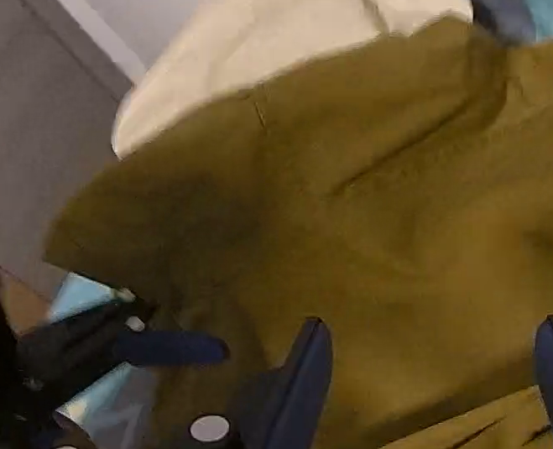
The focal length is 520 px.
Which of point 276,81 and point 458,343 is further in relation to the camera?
point 276,81

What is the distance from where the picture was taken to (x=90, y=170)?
1504mm

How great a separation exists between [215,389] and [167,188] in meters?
0.115

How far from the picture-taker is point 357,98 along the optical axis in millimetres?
278

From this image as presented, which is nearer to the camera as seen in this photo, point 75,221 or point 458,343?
point 458,343

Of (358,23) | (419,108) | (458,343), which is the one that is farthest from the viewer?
(358,23)

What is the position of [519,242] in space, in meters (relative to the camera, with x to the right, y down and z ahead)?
(0.112, 0.009, 0.220)

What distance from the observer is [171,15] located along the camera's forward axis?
927mm

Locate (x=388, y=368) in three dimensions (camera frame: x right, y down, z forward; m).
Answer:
(0.050, 0.067, 0.229)

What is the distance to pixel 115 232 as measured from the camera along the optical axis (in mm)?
300

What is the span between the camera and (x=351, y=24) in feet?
1.186

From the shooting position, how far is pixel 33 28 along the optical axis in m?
1.283

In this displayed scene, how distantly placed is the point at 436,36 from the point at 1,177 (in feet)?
4.619

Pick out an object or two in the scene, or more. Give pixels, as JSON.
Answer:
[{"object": "cream garment", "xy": [259, 54]}, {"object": "jacket", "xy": [511, 197]}]

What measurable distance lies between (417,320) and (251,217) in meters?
0.115

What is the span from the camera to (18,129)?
1342 millimetres

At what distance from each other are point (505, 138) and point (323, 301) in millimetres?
130

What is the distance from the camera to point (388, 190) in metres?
0.273
